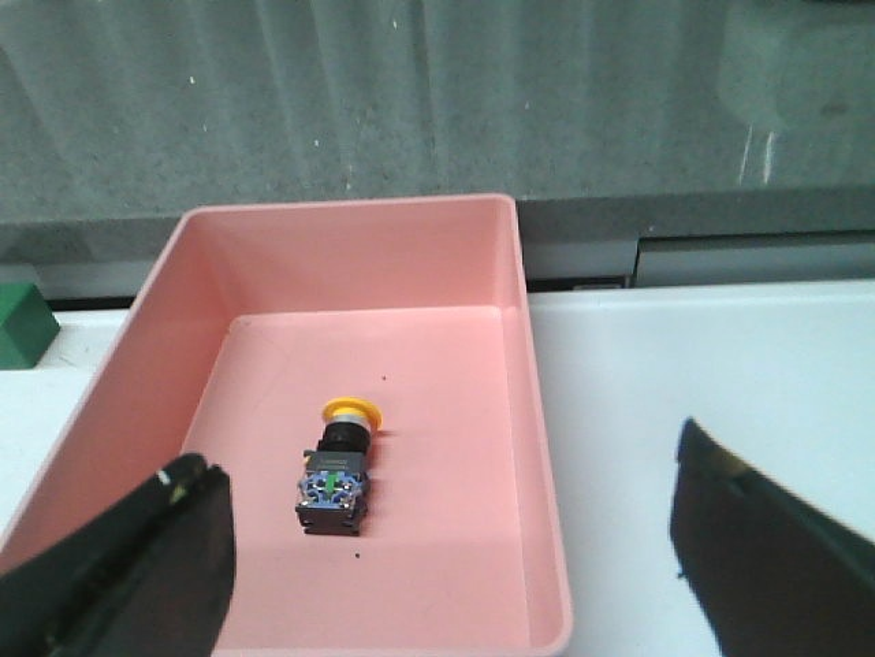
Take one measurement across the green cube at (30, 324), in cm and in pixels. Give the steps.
Actual size: about 6.4 cm
Endpoints: (30, 284), (30, 367)
Apparent size = 367 - 284 = 83 px
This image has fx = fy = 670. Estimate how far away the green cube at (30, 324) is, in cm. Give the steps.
Depth = focal length * actual size / apparent size = 670 * 6.4 / 83 = 51.7 cm
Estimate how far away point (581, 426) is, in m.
0.444
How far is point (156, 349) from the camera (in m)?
0.423
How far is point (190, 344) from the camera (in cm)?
46.9
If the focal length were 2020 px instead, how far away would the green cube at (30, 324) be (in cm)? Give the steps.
Depth = focal length * actual size / apparent size = 2020 * 6.4 / 83 = 155.8 cm
